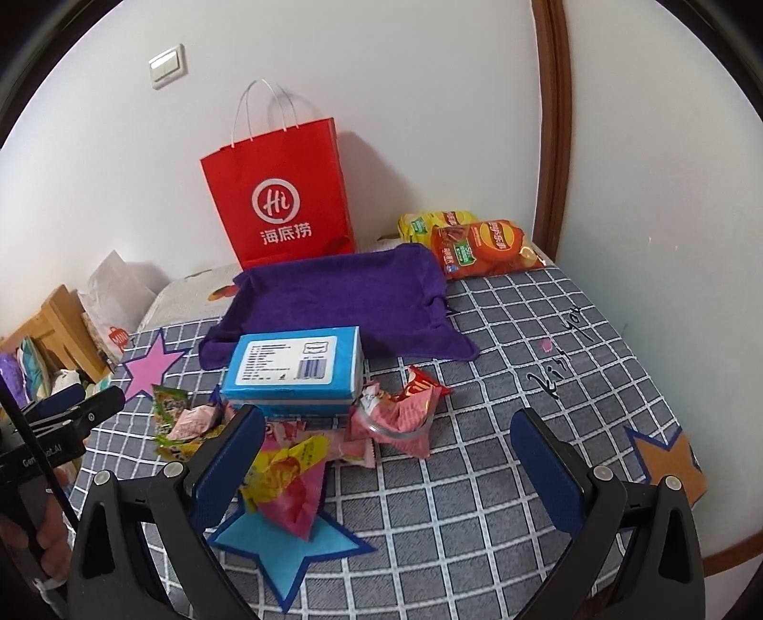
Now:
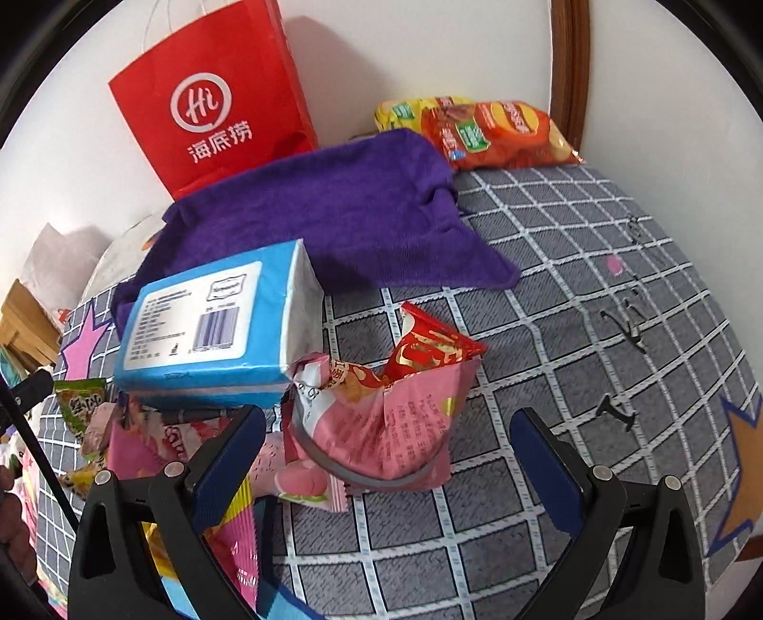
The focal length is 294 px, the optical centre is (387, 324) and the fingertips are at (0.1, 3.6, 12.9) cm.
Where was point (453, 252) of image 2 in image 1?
[440, 339]
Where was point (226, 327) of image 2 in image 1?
[319, 368]
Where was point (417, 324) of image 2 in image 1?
[416, 377]
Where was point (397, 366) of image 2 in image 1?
[405, 396]
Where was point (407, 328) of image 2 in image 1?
[411, 379]
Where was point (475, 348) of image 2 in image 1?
[447, 391]
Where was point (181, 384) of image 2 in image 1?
[287, 396]
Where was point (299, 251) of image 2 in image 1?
[357, 333]
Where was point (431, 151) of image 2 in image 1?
[435, 267]
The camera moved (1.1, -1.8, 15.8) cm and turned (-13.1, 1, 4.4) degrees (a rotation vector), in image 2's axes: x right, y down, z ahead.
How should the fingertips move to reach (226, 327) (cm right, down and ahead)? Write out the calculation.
Match in image 1: (319, 368)
Lens distortion: too large to triangulate
Depth: about 14.0 cm
Right of the camera: about -8.6 cm
Down from the camera: about 0.2 cm
From the fingertips = (right, down, depth) - fingertips = (-8.6, 0.2, 14.0) - (0.1, 3.6, 12.9) = (-8.7, -3.4, 1.1) cm
Between the fingers? no
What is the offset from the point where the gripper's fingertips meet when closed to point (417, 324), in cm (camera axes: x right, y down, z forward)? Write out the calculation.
Match in image 1: (416, 377)
Lens distortion: too large to triangulate
Depth: about 16.4 cm
Right of the camera = (x - centre x) * depth / focal length = (417 - 387) * 16.4 / 294 = 1.7 cm
Down from the camera = (y - centre y) * depth / focal length = (324 - 324) * 16.4 / 294 = 0.0 cm
From the fingertips = (right, down, depth) - fingertips = (1.7, 0.0, 16.4) - (0.1, 3.6, 12.9) = (1.6, -3.6, 3.5) cm
Between the fingers? no
